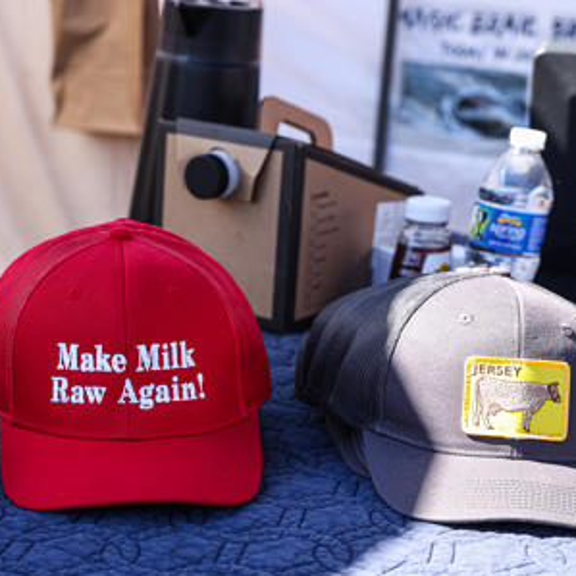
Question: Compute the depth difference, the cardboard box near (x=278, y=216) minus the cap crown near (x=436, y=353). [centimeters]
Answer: 24.4 centimetres

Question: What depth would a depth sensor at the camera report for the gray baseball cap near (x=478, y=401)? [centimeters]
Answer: 90.2 centimetres

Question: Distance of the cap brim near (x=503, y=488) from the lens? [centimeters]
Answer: 88.5 centimetres

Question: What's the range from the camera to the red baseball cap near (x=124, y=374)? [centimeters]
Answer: 89.0 centimetres

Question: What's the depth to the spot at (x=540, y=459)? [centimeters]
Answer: 90.2 centimetres

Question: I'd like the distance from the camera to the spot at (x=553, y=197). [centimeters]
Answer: 122.9 centimetres

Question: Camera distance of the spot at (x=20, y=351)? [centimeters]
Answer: 90.2 centimetres

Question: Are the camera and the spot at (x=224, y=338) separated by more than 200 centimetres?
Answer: no

